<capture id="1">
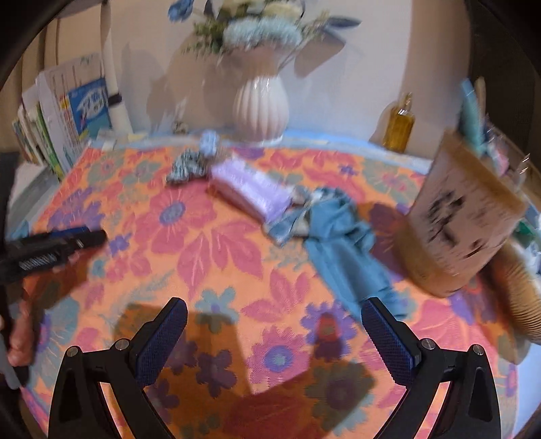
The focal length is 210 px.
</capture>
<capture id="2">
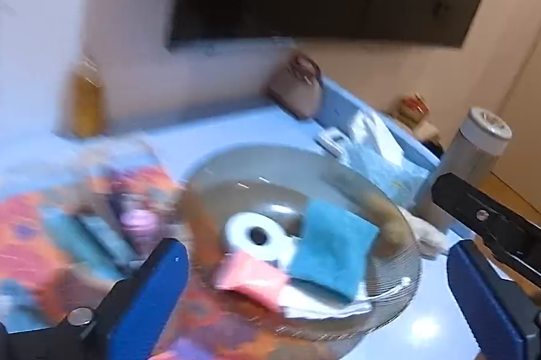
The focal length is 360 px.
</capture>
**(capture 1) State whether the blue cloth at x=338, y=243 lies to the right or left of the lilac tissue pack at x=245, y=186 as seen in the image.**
Right

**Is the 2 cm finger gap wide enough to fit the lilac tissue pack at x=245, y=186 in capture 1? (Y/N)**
N

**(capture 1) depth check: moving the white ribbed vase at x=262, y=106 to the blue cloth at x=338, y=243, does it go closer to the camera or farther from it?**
Closer

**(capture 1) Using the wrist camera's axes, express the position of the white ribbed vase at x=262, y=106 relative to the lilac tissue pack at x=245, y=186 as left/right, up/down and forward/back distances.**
Right: 1.0 cm / up: 14.4 cm / forward: 6.8 cm

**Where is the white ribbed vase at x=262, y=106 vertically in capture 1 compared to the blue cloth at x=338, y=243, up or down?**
Up

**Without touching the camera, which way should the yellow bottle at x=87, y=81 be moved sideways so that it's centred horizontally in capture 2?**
Right

